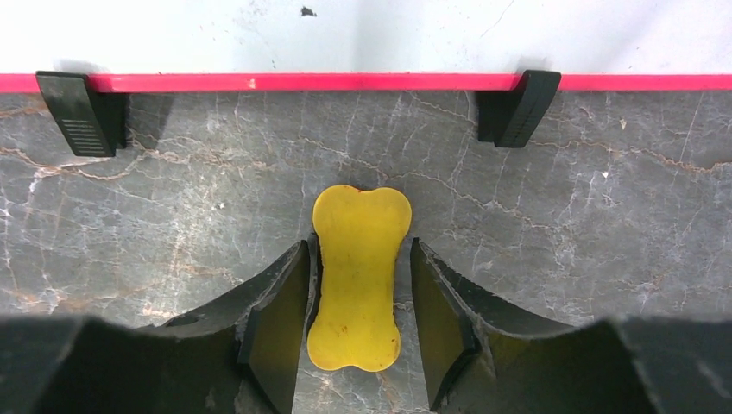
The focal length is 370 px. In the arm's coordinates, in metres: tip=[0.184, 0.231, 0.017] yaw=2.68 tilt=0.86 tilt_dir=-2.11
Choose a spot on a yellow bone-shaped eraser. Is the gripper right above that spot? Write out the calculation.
Yellow bone-shaped eraser: pixel (356, 276)
Spot straight below the gripper: (360, 250)
Offset right in the image ≈ -0.002 m
Offset up in the image ≈ -0.009 m
Image right, in the arm's axes = (cos(yaw), sin(yaw)) = (cos(2.68), sin(2.68)) = (-0.895, 0.445)
Image up, in the arm's axes = (-sin(yaw), cos(yaw)) = (-0.445, -0.895)
Move = offset right × image right + offset up × image up = -0.002 × (-0.895, 0.445) + (-0.009) × (-0.445, -0.895) = (0.006, 0.007) m
Target = tip + move = (0.184, 0.231) + (0.006, 0.007) = (0.190, 0.238) m
Length of the move = √(0.006² + 0.007²) = 0.009 m
Lined up (within 0.02 m)? 0.009 < 0.02, so yes
